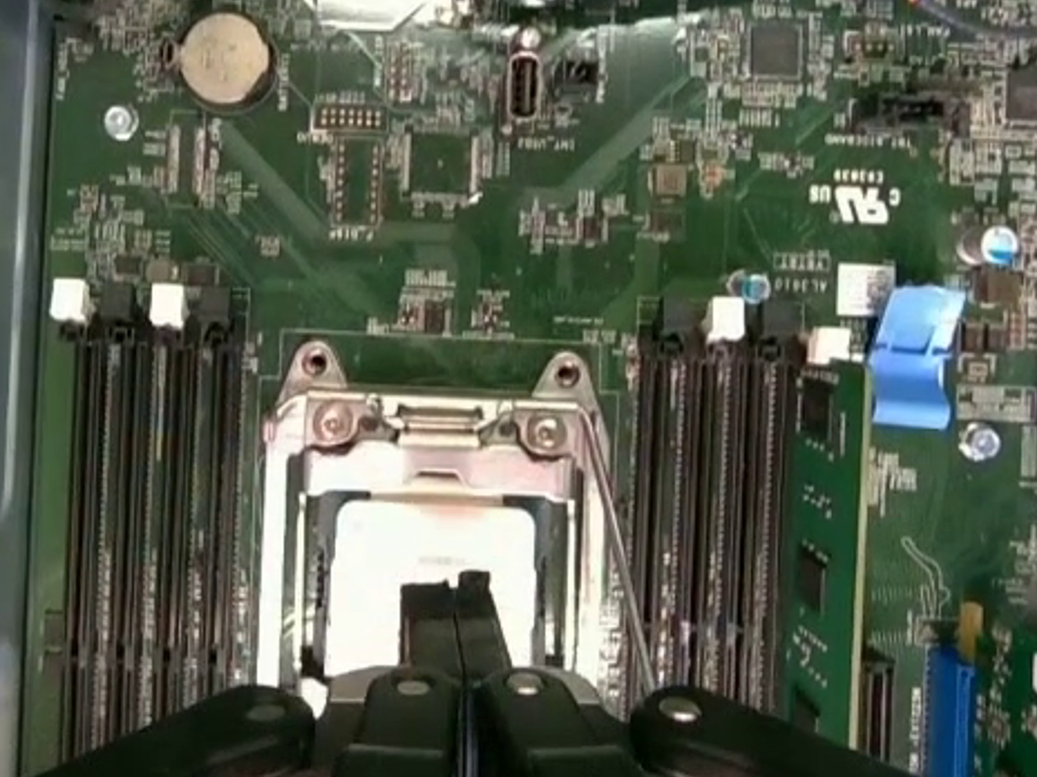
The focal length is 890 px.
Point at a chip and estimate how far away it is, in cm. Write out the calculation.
Location: (772, 39)
Edges: (775, 21), (775, 79)
Span in pixels = 79 - 21 = 58 px
Real span ≈ 1.3 cm
Depth = focal length × real span / span in pixels = 890 × 1.3 / 58 = 19.9 cm
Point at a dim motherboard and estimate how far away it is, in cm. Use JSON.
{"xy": [414, 217], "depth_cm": 19.8}
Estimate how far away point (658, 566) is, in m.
0.19
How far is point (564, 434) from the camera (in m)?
0.19
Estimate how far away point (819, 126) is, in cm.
19.8
